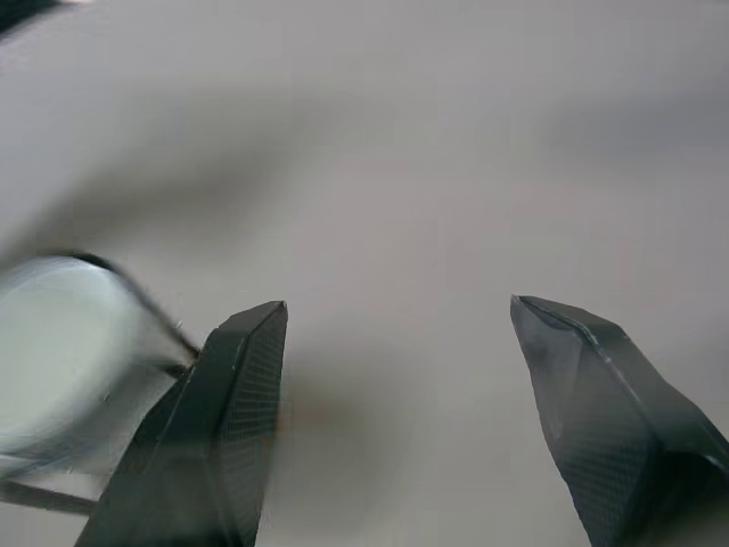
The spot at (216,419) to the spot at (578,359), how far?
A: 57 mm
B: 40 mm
A
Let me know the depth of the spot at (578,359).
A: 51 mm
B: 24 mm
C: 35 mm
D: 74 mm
D
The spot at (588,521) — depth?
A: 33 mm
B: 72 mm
B
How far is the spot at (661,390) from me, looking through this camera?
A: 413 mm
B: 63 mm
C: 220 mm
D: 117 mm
B
